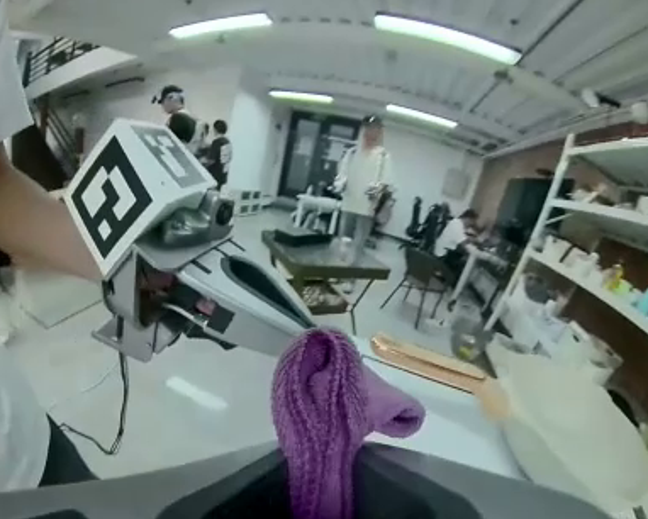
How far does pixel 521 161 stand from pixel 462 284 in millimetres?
2454

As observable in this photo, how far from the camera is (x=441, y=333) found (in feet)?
7.696

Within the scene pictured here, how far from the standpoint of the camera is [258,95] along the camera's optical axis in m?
4.754

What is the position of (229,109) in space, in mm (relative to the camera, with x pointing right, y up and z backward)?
(-1585, 2647, -4174)

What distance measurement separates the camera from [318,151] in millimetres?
5796

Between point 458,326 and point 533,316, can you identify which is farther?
point 458,326

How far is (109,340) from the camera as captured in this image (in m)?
0.165

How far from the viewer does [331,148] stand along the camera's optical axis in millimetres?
5744

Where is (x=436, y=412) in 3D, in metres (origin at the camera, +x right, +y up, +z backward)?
(0.171, -0.221, -0.319)

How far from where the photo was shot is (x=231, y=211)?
0.648 feet

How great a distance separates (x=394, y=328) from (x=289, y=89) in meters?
5.039

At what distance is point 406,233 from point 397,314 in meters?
3.597

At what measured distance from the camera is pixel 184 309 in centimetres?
15.6

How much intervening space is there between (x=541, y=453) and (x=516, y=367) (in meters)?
0.173

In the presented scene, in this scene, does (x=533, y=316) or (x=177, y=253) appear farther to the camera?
(x=533, y=316)

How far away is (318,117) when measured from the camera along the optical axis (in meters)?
5.640

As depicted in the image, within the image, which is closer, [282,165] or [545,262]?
[545,262]

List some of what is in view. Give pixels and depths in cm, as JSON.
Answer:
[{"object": "cloth", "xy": [318, 440], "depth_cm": 7.3}]
